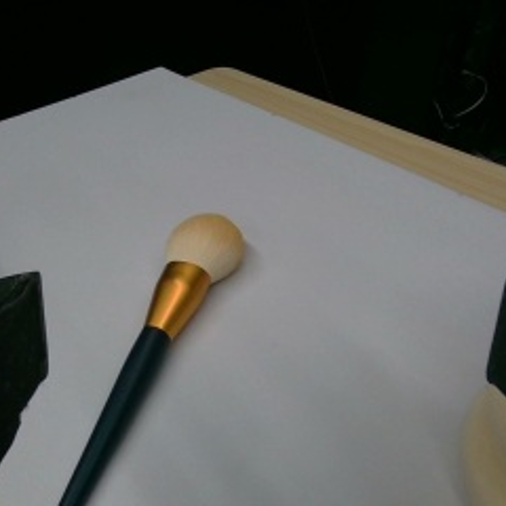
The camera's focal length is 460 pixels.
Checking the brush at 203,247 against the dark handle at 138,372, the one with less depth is the dark handle.
